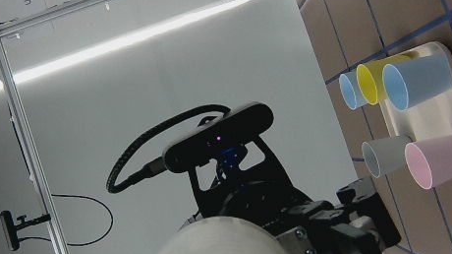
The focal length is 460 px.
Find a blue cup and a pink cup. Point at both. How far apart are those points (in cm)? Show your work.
Blue cup: pixel (416, 81), depth: about 67.4 cm
Pink cup: pixel (439, 159), depth: about 68.5 cm
Difference in the image plane: about 12.4 cm
Depth difference = 68.5 - 67.4 = 1.1 cm
Straight-line distance = sqrt(difference in the image plane^2 + depth difference^2) = sqrt(12.4^2 + 1.1^2) = 12.4 cm
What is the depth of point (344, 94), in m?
0.976
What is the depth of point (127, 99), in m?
2.642
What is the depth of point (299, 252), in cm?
24.5
